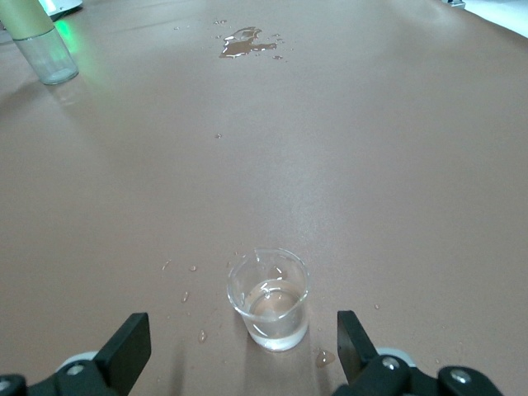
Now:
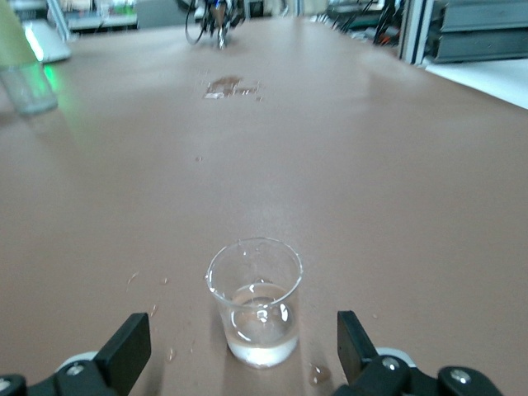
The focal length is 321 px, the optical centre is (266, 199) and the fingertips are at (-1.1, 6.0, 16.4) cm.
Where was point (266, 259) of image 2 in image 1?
[278, 265]
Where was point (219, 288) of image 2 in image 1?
[240, 286]
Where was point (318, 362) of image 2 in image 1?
[324, 347]
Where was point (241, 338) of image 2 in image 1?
[257, 331]
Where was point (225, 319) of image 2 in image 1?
[243, 314]
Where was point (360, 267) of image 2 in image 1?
[369, 258]
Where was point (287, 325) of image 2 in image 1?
[297, 319]
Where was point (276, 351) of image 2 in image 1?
[288, 339]
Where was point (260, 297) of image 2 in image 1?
[275, 290]
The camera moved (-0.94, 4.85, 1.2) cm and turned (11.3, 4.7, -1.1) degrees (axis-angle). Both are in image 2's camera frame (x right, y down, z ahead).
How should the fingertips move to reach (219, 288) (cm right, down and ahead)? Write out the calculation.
Same point in image 1: (240, 286)
Lens distortion: small
Without the rotation = (240, 286) rotated by (-11.3, -4.7, 1.1) degrees = (208, 359)
Parallax in y = 359 − 288 = 71 px
Pixels from centre = 359 − 199 = 160 px
Depth = (focal length × move down − pixels from centre × move ahead) ÷ parallax = (321 × 4.85 − 160 × 1.2) ÷ 71 = (1556.85 − 192) ÷ 71 = 1364.85 ÷ 71 = 19.2 cm
Right of the camera = (x − centre x) × depth ÷ focal length = (219 − 266) × 19.2 ÷ 321 = -2.8 cm
Down from the camera = (y − centre y) × depth ÷ focal length = (288 − 199) × 19.2 ÷ 321 = 5.3 cm
From the fingertips = (right, down, depth) − fingertips = (-2.8, 5.3, 19.2) − (-1.1, 6.0, 16.4) = (-1.7, -0.7, 2.8) cm
Would closing now pinch that exact spot? no
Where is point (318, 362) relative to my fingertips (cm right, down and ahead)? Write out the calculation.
Same point in image 1: (324, 347)
Lens distortion: small
Without the rotation = (324, 347) rotated by (-11.3, -4.7, 1.1) degrees = (299, 431)
Parallax in y = 431 − 362 = 69 px
Pixels from centre = 431 − 199 = 232 px
Depth = (focal length × move down − pixels from centre × move ahead) ÷ parallax = (321 × 4.85 − 232 × 1.2) ÷ 69 = (1556.85 − 278.4) ÷ 69 = 1278.45 ÷ 69 = 18.5 cm
Right of the camera ≈ 3.0 cm
Down from the camera ≈ 9.5 cm
From the fingertips = (right, down, depth) − fingertips = (3.0, 9.5, 18.5) − (-1.1, 6.0, 16.4) = (4.1, 3.5, 2.1) cm
Would closing now pinch that exact spot? no
